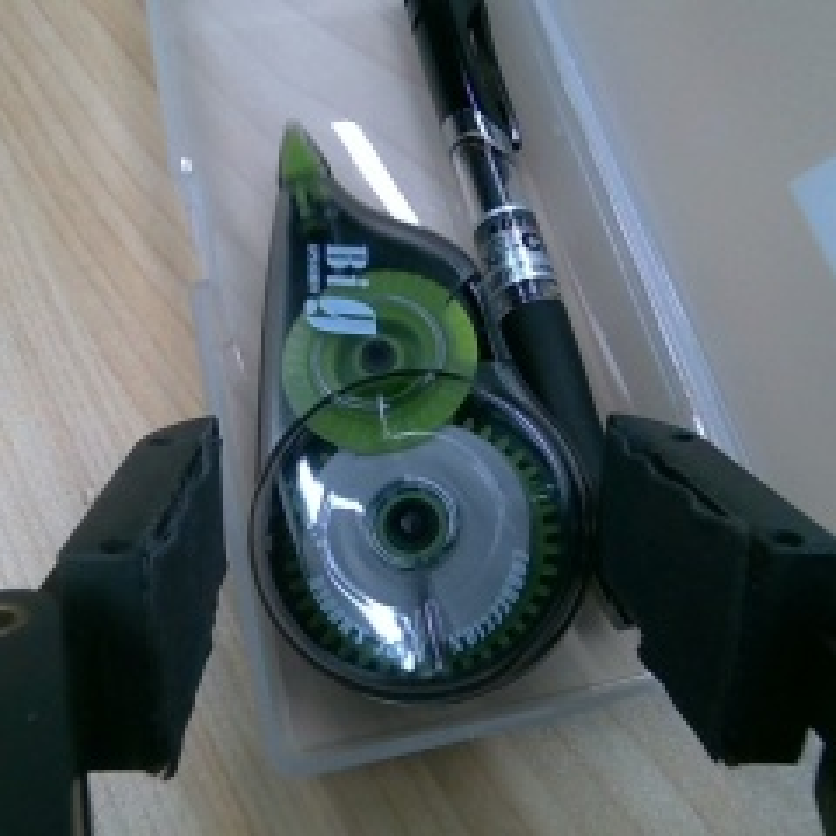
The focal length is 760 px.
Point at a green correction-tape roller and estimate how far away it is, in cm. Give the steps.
Location: (416, 513)
Edges: (410, 699), (435, 233)
Apparent size = √((435 − 410)² + (699 − 233)²) = 467 px
Real size ≈ 5.8 cm
Depth = focal length × real size / apparent size = 760 × 5.8 / 467 = 9.4 cm
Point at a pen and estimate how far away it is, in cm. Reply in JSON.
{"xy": [520, 301], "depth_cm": 12.6}
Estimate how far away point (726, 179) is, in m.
0.15
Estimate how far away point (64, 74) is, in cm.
16.1
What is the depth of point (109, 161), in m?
0.15
